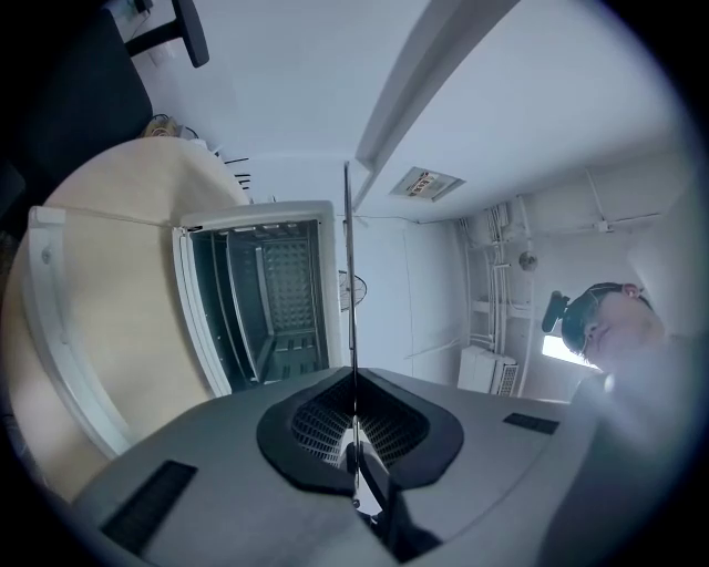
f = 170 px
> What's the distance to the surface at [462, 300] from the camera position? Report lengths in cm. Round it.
about 220 centimeters
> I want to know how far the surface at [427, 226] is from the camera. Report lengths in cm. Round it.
about 210 centimeters
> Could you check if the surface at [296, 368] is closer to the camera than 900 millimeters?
yes
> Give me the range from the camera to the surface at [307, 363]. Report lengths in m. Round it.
about 0.38 meters
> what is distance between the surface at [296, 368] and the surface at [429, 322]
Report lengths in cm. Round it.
about 208 centimeters
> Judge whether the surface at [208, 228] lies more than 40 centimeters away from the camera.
no
